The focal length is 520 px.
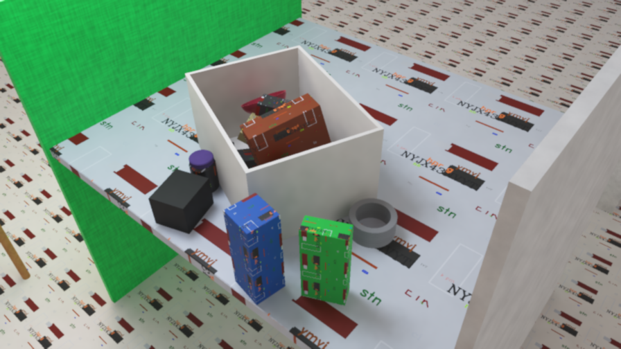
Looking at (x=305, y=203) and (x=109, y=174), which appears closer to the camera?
(x=305, y=203)

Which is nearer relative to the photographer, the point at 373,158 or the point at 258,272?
the point at 258,272

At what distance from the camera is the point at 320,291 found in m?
0.99

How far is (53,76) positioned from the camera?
51.17 inches

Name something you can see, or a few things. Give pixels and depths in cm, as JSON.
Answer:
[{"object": "box", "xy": [181, 201], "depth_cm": 110.9}, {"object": "jar", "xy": [204, 167], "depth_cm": 118.0}]

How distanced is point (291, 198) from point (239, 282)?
0.20 m

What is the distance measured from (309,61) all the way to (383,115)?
306mm

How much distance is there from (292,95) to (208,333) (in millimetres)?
867

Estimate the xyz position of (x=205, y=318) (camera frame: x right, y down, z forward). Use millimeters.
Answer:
(-359, 492, 1781)

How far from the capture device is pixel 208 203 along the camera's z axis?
1.19m

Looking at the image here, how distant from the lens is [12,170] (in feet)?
7.79

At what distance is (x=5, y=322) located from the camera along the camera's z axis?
70.00 inches

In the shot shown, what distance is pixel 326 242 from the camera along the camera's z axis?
893 millimetres

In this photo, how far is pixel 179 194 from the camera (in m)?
1.12

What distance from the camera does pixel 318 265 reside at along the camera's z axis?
0.94 meters

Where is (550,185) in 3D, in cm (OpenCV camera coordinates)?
(24.1, 1.1, 52.1)

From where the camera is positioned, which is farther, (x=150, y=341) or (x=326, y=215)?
(x=150, y=341)

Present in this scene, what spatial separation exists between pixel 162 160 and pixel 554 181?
1023mm
